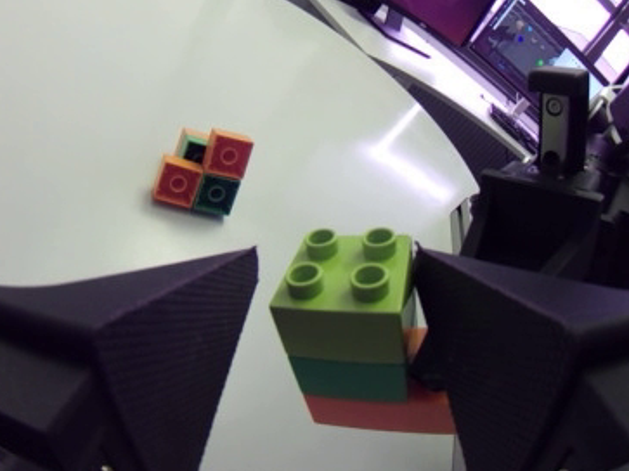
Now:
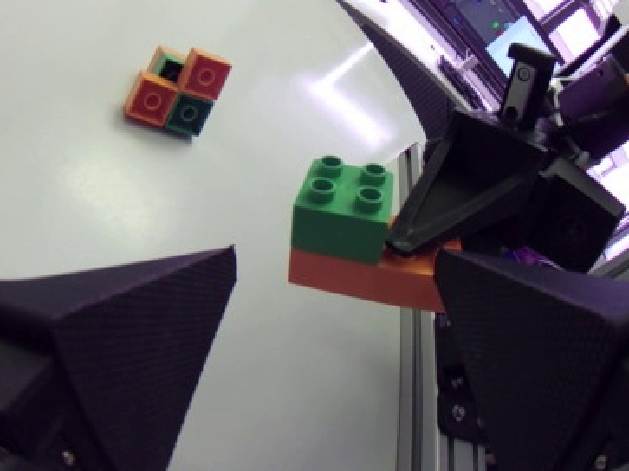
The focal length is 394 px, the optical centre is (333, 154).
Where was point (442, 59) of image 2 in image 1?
[493, 107]
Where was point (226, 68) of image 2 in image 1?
[248, 145]
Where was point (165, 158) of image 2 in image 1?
[196, 239]
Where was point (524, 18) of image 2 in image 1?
[567, 51]
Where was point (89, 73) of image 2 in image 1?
[116, 159]
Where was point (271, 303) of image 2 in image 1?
hidden
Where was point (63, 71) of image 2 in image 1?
[90, 159]
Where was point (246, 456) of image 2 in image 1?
out of view
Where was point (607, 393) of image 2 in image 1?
on the gripper
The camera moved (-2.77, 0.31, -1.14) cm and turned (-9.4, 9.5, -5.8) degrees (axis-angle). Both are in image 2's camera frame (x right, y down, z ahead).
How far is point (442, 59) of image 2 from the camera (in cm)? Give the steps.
Same point in image 1: (493, 107)
Lens distortion: too large to triangulate
Depth by eye ~ 165.1 cm
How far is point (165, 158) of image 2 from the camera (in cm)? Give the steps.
Same point in image 1: (196, 239)
Lens distortion: too large to triangulate
Depth by eye ~ 27.4 cm
